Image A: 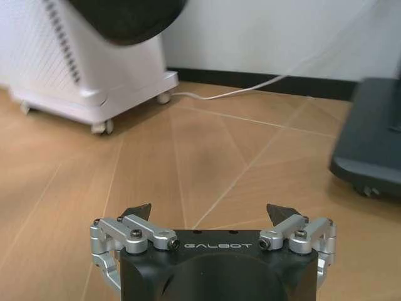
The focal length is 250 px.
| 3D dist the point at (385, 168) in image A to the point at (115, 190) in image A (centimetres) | 45 |
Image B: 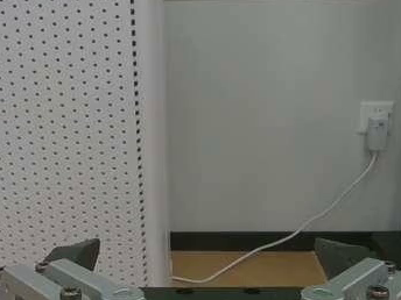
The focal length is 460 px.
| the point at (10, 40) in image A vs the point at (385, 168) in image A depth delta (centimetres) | 37 |
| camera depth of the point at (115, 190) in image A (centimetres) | 49 |
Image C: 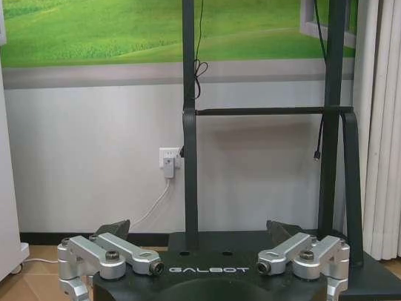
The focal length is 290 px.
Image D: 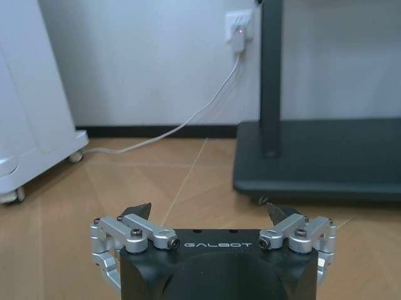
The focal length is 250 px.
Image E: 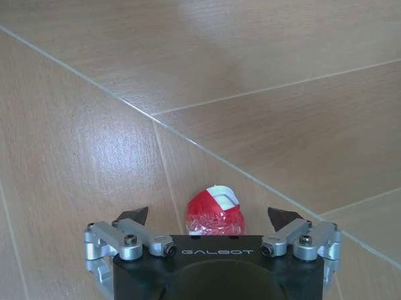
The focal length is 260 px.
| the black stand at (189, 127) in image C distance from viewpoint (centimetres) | 93 |
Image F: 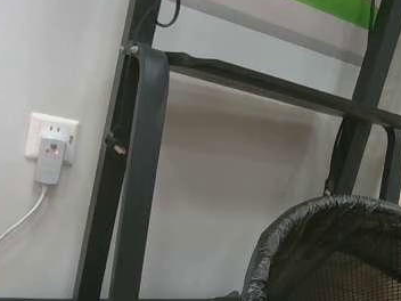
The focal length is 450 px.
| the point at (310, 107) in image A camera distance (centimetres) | 71 |
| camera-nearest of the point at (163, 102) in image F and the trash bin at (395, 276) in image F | trash bin at (395, 276) in image F |
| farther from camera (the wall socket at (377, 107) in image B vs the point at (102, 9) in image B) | wall socket at (377, 107) in image B |
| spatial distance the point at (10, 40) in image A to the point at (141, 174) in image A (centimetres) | 58 |
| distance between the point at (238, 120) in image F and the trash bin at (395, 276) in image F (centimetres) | 73 |
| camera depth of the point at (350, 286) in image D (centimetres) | 37 |
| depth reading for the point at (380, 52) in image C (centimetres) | 102 |
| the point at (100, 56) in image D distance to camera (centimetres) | 94 |
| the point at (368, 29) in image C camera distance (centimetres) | 102 |
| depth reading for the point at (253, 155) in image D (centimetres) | 60 |
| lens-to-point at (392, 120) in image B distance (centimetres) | 119 |
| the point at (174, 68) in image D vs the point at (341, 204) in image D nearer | point at (341, 204) in image D |
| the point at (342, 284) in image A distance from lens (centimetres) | 29 |
